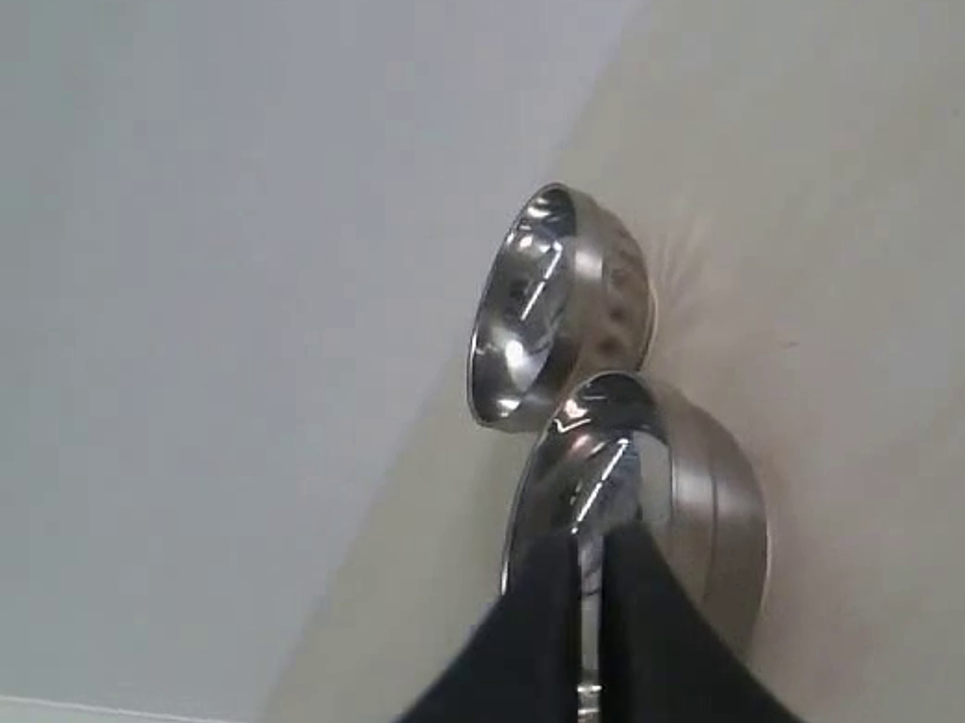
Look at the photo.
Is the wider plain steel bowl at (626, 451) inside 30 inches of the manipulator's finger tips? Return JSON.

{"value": true}

